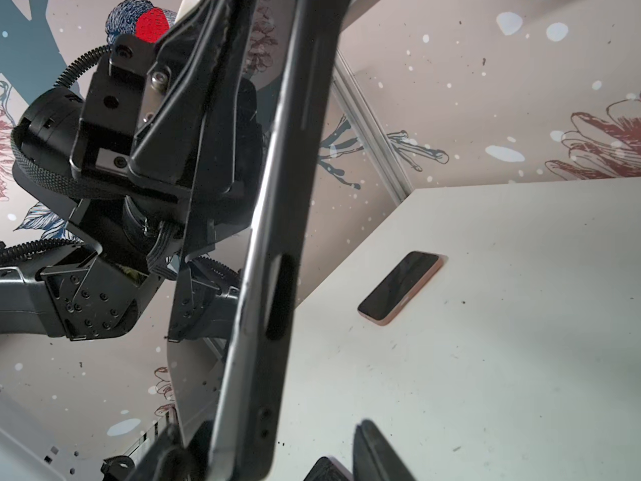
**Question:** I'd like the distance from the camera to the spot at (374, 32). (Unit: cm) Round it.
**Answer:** 68cm

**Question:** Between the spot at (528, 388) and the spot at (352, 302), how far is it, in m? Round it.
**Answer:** 0.31m

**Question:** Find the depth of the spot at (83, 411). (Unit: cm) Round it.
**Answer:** 62cm

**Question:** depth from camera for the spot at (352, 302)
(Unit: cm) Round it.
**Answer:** 64cm

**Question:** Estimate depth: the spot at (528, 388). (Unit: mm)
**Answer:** 370mm

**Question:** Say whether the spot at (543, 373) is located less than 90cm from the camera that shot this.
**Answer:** yes

